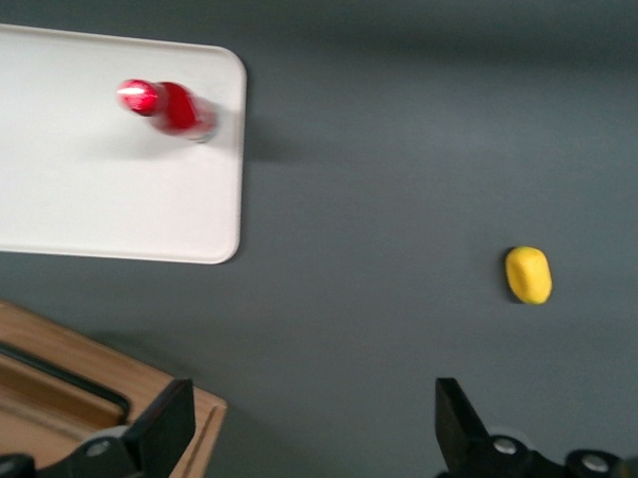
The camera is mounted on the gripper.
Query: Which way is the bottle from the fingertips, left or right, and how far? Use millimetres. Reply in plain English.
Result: Measured sideways from the fingers, the position of the bottle is 140 millimetres left.
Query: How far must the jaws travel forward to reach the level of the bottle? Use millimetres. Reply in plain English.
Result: Along where the gripper points, the separation between its tips and the bottle is 250 millimetres.
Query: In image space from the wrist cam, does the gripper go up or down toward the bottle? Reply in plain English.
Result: Per the wrist feed, pointing the jaws at the bottle needs a move up.
